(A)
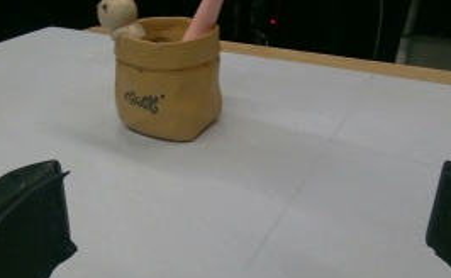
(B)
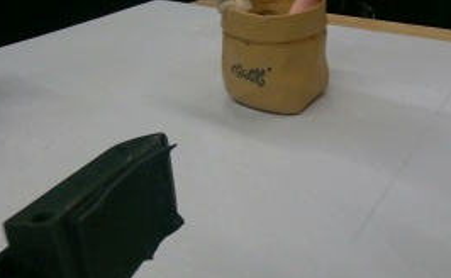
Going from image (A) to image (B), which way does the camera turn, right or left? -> Left
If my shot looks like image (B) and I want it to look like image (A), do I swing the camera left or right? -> Right
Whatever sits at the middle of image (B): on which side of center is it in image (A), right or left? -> Left
